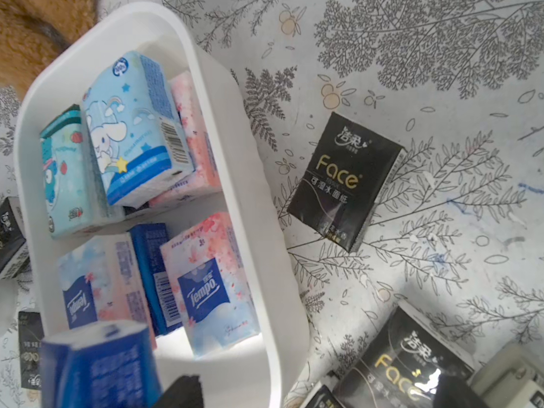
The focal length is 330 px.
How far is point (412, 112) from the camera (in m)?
0.196
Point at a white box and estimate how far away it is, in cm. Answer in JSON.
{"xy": [248, 376], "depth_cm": 22.7}
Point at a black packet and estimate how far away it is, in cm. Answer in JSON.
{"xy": [353, 160], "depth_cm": 18.4}
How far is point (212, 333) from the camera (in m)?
0.201
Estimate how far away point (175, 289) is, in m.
0.212
